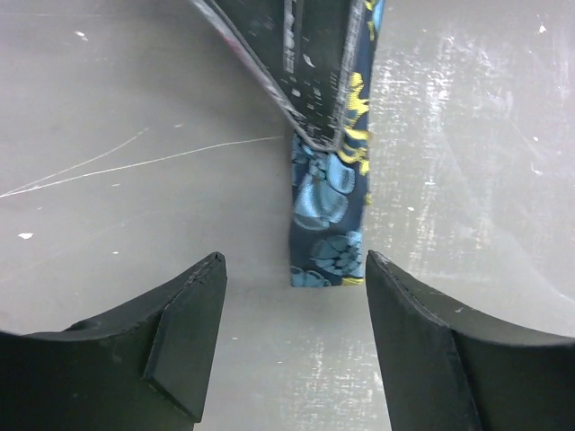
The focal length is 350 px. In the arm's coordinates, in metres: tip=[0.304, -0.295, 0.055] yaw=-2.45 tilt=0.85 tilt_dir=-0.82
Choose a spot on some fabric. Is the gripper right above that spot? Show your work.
Fabric: at (332, 197)
Spot straight below the gripper: (296, 257)
Offset right in the picture ≈ 0.016 m
Offset up in the picture ≈ 0.027 m
Picture right, in the arm's axes = (cos(yaw), sin(yaw)) = (cos(-2.45), sin(-2.45)) = (-0.770, -0.638)
Picture up, in the arm's axes = (-sin(yaw), cos(yaw)) = (0.638, -0.770)
Move = offset right · picture right + offset up · picture up = 0.016 · (-0.770, -0.638) + 0.027 · (0.638, -0.770) = (0.005, -0.031) m
New position = tip + move = (0.304, -0.295) + (0.005, -0.031) = (0.309, -0.326) m
Distance to move = √(0.005² + (-0.031)²) = 0.031 m
Lined up (within 0.02 m)? 0.031 ≥ 0.02, so no
